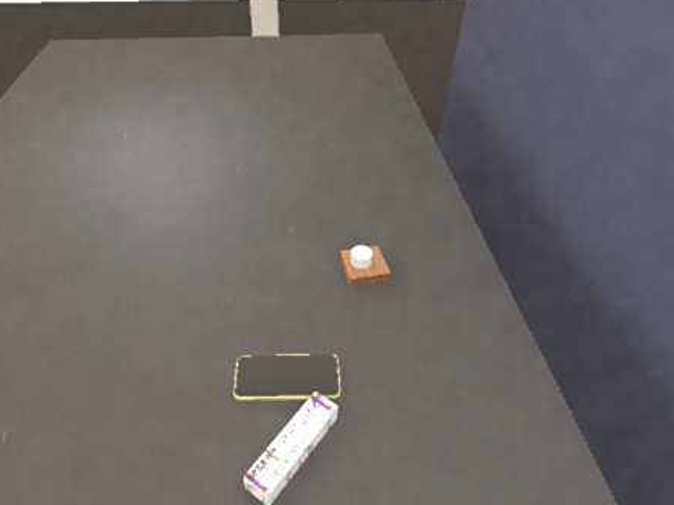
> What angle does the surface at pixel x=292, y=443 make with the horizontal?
0 deg
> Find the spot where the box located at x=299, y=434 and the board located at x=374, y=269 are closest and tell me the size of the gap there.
0.223m
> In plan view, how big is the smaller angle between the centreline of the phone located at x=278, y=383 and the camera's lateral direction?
3 deg
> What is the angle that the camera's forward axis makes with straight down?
48 deg
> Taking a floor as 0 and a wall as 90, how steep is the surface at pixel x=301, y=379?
0 deg
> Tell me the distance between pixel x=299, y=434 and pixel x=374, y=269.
0.319m
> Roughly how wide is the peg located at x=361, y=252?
0.034m
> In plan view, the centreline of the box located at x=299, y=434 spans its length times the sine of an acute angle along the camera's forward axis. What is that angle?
56 deg
